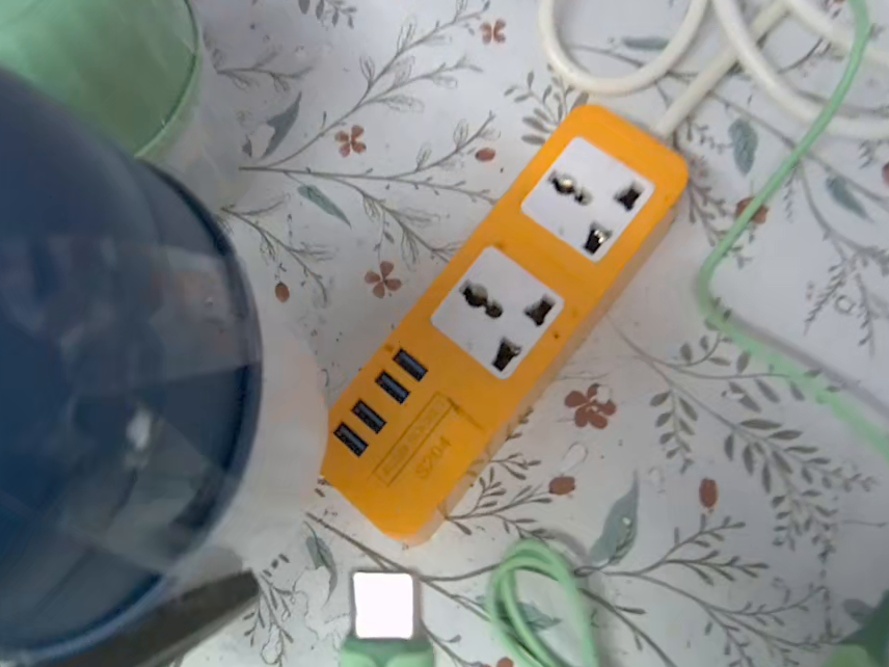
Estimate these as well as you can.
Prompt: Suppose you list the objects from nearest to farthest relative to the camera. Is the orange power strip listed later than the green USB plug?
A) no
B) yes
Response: B

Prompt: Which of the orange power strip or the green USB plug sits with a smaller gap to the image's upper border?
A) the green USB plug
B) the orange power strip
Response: B

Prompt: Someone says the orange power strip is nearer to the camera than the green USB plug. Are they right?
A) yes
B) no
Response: B

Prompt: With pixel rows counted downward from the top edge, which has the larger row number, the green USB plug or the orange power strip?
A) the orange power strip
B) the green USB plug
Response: B

